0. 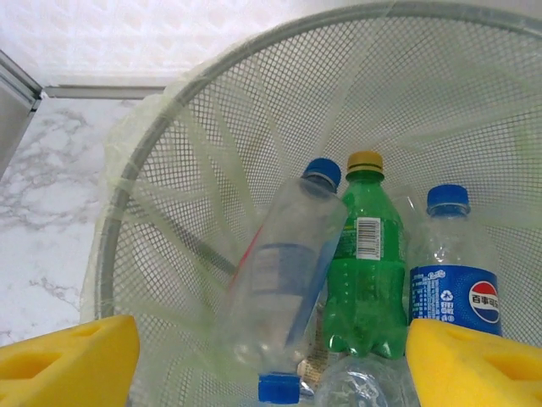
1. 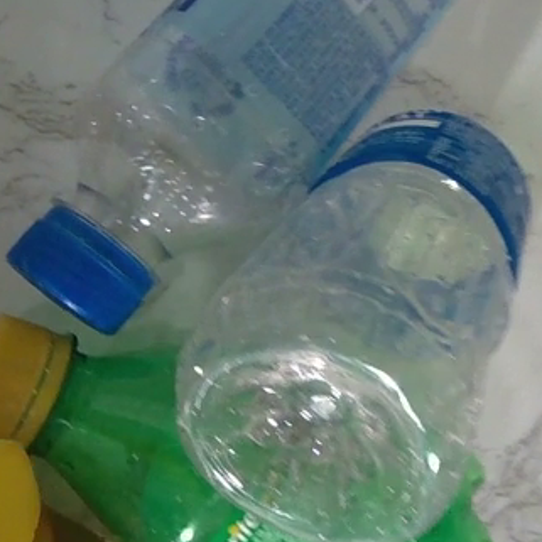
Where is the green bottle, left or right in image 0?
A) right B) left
A) right

